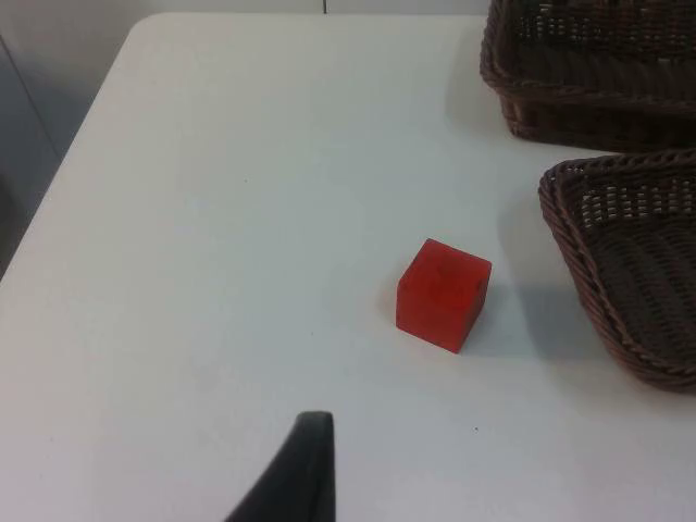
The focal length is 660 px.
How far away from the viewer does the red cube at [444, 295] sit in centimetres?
I'd say 43.4 cm.
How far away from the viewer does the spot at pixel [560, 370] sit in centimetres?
I'd say 45.1 cm.
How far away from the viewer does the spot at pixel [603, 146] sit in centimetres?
I'd say 58.9 cm.
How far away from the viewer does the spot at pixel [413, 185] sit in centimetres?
I'd say 57.1 cm.
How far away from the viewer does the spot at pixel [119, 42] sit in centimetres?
I'd say 79.3 cm.
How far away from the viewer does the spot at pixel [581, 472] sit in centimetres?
I'd say 40.5 cm.
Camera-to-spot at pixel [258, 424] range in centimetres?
Maybe 42.9 cm.
